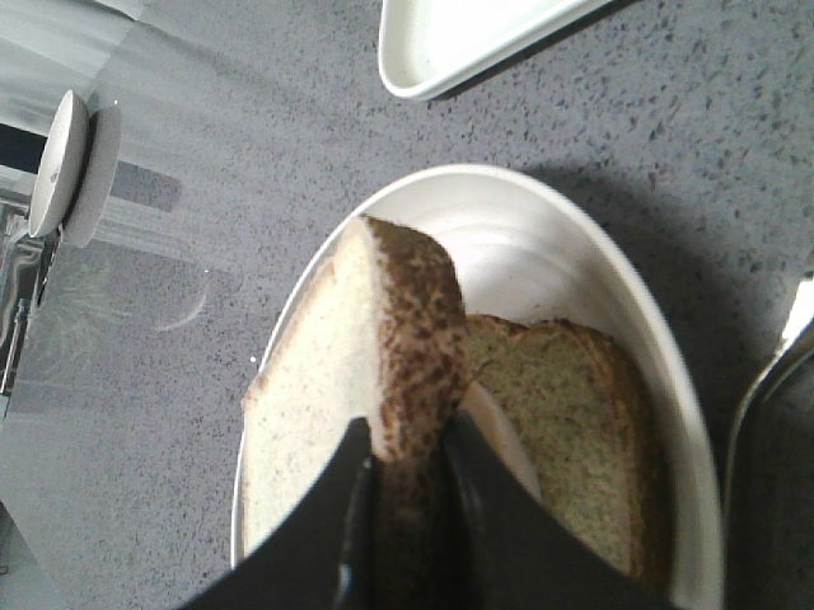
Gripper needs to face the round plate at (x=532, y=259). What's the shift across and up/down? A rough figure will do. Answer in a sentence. In the wrist camera view, aligning the jaws with the round plate at (x=532, y=259) takes a move of 3 centimetres to the right and 2 centimetres up.
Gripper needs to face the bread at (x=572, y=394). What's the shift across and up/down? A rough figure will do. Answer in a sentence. In the wrist camera view, aligning the jaws with the bread at (x=572, y=394) takes a move of 3 centimetres to the right and 0 centimetres up.
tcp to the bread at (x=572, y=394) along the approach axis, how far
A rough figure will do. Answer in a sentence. Along the gripper's pointing direction, the bread at (x=572, y=394) lies ahead of the fingertips by 2 centimetres.
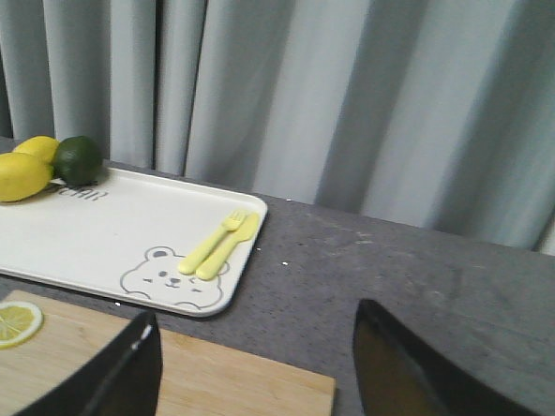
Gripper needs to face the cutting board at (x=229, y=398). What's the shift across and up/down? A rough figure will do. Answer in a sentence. In the wrist camera view, aligning the jaws with the cutting board at (x=229, y=398) takes a move of 2 centimetres to the left and 20 centimetres down.
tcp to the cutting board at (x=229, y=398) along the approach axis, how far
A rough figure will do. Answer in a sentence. Along the gripper's pointing direction, the cutting board at (x=229, y=398) lies ahead of the fingertips by 20 centimetres.
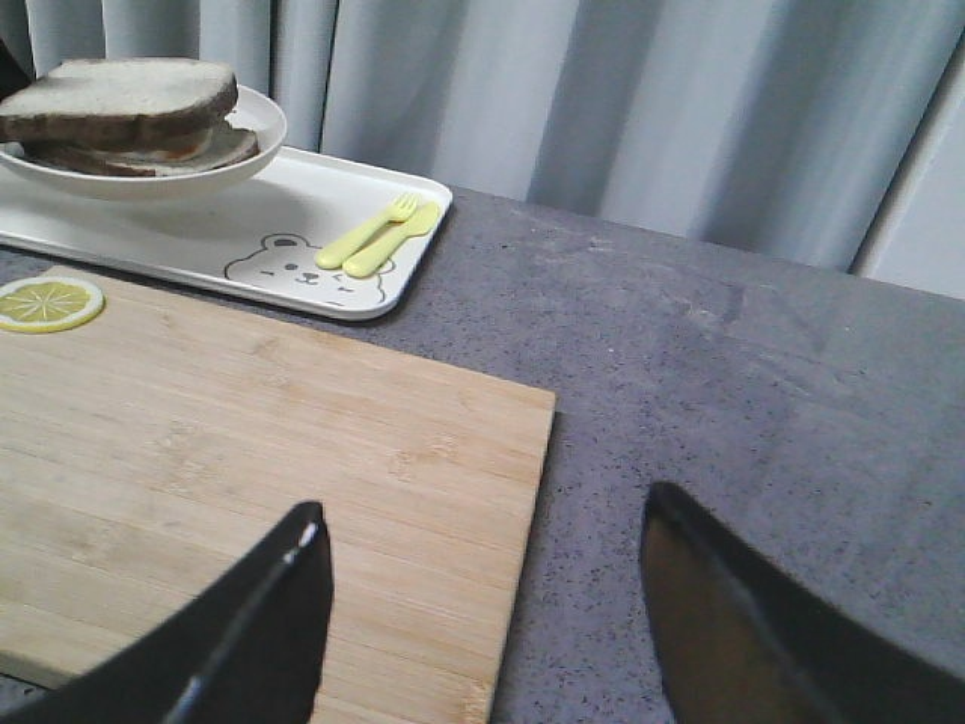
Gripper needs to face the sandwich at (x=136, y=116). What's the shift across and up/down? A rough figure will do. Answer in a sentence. In the wrist camera view, aligning the jaws with the sandwich at (x=136, y=116) takes a move of 22 centimetres to the left and 4 centimetres up.
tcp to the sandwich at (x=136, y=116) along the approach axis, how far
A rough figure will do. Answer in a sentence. Along the gripper's pointing direction, the sandwich at (x=136, y=116) lies ahead of the fingertips by 39 centimetres.
